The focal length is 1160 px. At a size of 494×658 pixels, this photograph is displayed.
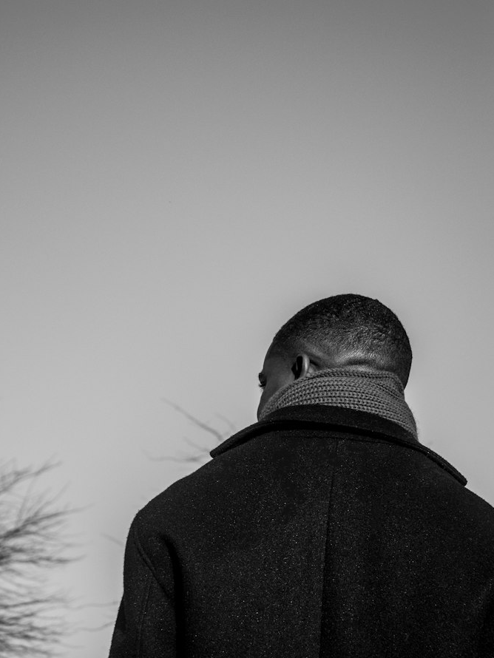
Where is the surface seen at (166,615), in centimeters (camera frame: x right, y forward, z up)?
(-12, 167, -42)

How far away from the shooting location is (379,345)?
6.26ft

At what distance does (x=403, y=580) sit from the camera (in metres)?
1.67

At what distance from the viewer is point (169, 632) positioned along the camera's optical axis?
5.48 feet

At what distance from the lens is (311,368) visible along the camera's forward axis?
1918mm

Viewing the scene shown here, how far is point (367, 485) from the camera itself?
173 centimetres

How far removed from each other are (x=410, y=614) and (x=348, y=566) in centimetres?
11

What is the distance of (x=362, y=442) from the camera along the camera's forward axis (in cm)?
178

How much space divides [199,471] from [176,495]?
57 mm

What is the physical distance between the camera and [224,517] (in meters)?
1.72

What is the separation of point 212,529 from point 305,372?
0.34 m

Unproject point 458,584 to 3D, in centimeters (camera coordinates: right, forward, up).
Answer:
(31, 167, -37)

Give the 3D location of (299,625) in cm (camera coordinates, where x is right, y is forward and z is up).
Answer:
(8, 165, -43)

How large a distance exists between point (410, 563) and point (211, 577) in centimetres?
29

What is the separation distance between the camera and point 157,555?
1702 mm

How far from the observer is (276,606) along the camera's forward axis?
1669mm

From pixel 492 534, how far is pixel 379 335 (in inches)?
15.4

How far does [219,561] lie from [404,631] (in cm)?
28
